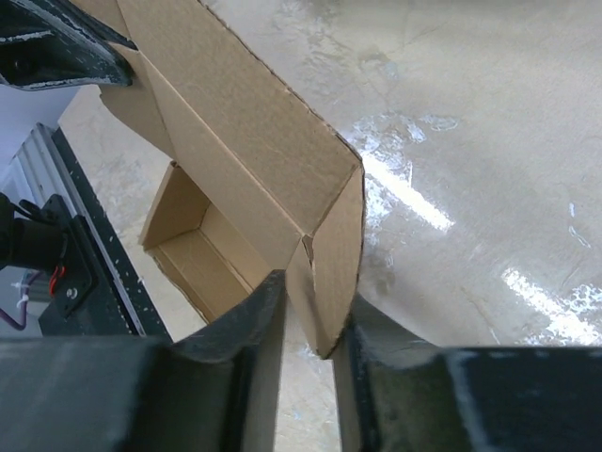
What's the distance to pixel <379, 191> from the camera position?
31.5 centimetres
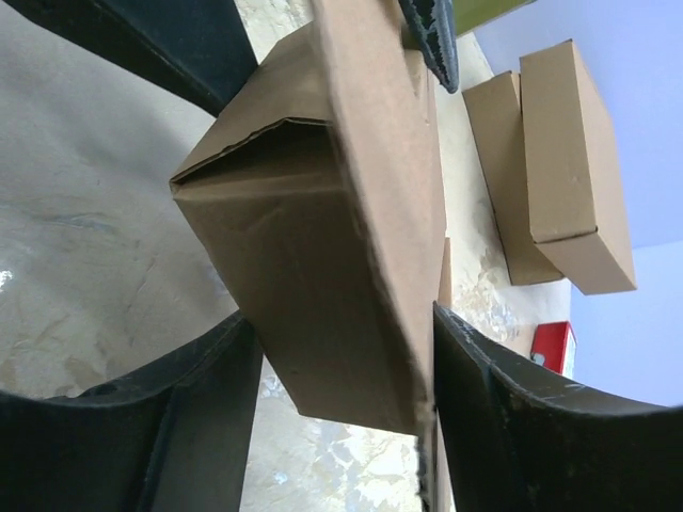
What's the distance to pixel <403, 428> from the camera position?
13.0 centimetres
